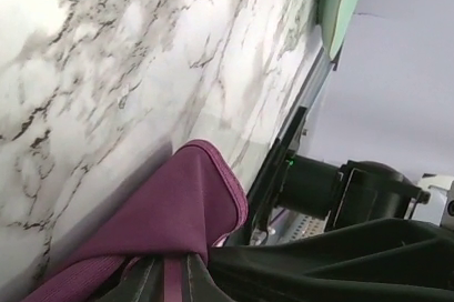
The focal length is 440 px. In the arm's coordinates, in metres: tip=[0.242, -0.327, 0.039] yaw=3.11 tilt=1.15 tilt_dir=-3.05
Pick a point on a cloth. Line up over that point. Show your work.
Cloth: at (190, 204)
Going straight down, the gripper lands at: (170, 258)
Error right in the picture ≈ 0.017 m
Error up in the picture ≈ 0.011 m
Picture right, in the arm's axes = (cos(yaw), sin(yaw)) = (cos(3.11), sin(3.11)) = (-1.000, 0.032)
Picture up, in the arm's axes = (-sin(yaw), cos(yaw)) = (-0.032, -1.000)
Move = error right · picture right + error up · picture up = 0.017 · (-1.000, 0.032) + 0.011 · (-0.032, -1.000) = (-0.017, -0.010) m
Goal = tip + move = (0.242, -0.327) + (-0.017, -0.010) = (0.225, -0.337) m
Length of the move = √((-0.017)² + (-0.010)²) = 0.01972 m
Lined up before the move (within 0.02 m)? 0.01972 < 0.02, so yes
